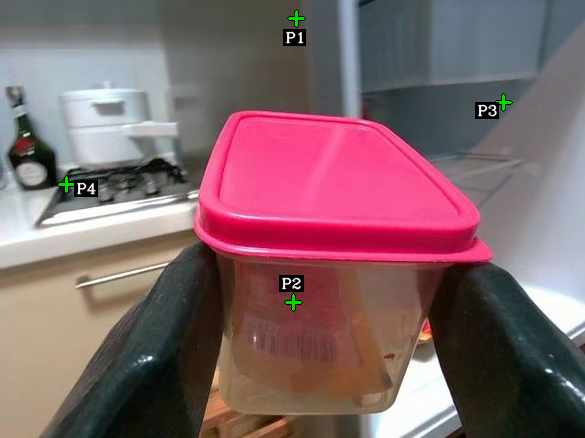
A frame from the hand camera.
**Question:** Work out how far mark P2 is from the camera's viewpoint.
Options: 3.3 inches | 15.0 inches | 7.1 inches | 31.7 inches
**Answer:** 3.3 inches

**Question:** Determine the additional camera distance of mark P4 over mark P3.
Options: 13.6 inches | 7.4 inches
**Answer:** 13.6 inches

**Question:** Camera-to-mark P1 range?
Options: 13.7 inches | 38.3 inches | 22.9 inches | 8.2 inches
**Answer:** 8.2 inches

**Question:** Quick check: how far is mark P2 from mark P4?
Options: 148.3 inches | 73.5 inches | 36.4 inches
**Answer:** 36.4 inches

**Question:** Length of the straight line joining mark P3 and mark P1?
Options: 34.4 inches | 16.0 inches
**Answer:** 16.0 inches

